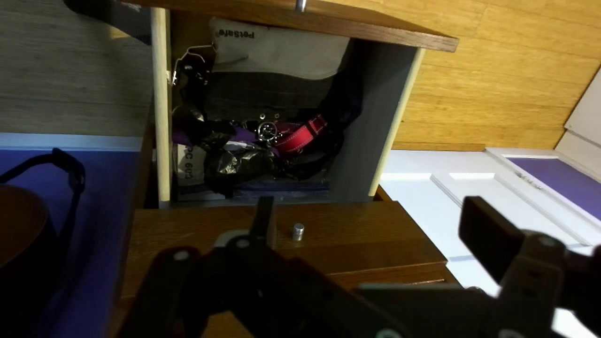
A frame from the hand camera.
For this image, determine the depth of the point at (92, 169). 43.1 inches
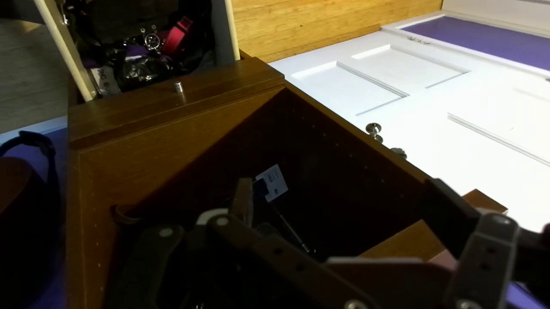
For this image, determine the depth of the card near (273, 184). 26.1 inches
